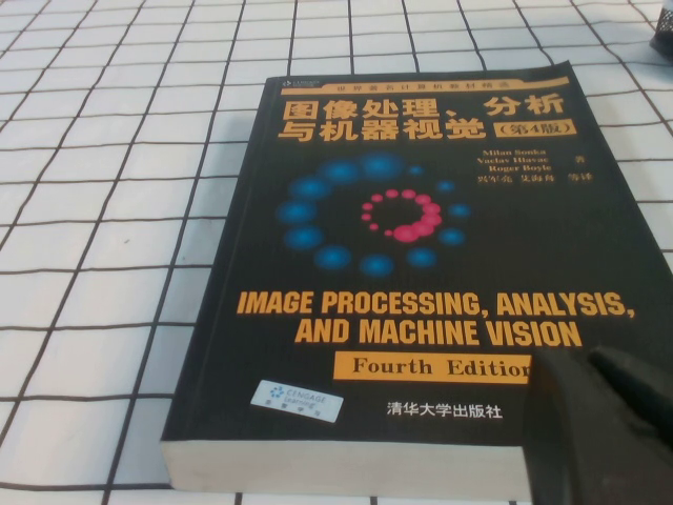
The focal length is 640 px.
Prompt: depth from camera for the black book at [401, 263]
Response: 27.5 centimeters.

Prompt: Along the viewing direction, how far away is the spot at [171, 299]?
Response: 31.6 centimeters.

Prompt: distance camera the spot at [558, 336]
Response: 23.6 centimeters.

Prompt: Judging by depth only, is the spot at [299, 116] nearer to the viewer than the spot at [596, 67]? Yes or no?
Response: Yes.

